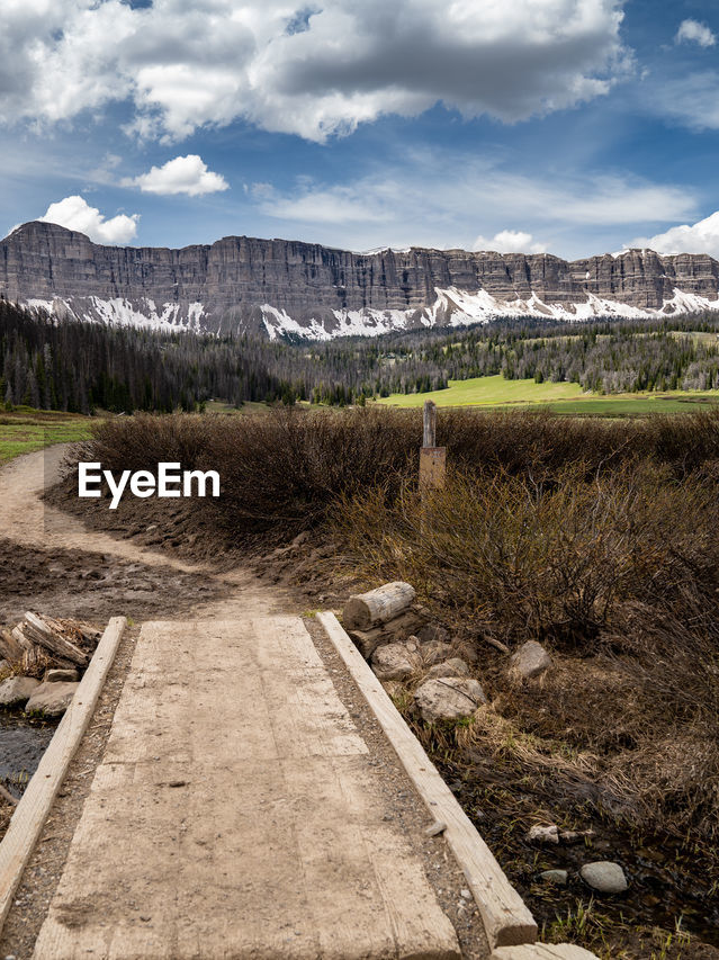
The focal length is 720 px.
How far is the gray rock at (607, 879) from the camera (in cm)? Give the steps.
Opposite edges: (581, 877), (626, 877)
True size ≈ 25.3 cm
Size in pixels = 626 − 581 = 45 px
Depth = focal length × true size / size in pixels = 720 × 25.3 / 45 = 404.8 cm
